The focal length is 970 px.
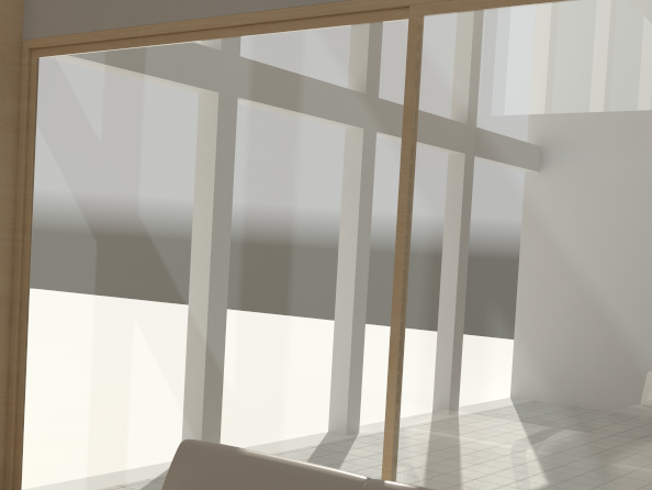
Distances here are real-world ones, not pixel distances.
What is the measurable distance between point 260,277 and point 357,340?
0.63 m

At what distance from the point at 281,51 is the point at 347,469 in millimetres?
1941

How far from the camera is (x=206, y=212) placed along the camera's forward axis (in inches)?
191

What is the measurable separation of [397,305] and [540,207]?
762mm

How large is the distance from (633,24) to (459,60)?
2.40 ft

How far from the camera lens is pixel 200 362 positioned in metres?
4.84

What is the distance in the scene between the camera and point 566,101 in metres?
3.69

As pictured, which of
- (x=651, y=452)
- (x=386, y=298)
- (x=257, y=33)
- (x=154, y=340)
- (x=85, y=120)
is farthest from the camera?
(x=85, y=120)

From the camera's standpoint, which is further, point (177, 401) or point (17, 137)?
point (17, 137)

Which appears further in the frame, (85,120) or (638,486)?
(85,120)

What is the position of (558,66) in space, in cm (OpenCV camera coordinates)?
(89, -68, 372)

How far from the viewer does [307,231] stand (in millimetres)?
4460

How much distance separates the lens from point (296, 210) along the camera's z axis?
14.8 feet

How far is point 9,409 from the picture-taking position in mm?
5717

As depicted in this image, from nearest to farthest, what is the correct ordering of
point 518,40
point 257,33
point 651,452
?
point 651,452
point 518,40
point 257,33

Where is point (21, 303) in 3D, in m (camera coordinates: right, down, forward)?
(-1.75, 0.34, 5.72)

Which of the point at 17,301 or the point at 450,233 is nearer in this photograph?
the point at 450,233

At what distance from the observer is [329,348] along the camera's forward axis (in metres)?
4.35

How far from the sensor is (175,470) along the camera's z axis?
3.68m

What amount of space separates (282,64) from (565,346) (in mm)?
1904

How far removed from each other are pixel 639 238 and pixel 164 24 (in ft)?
8.92

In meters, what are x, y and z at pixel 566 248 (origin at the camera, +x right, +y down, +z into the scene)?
(0.92, 0.01, 3.66)

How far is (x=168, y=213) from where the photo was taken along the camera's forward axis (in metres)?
5.02
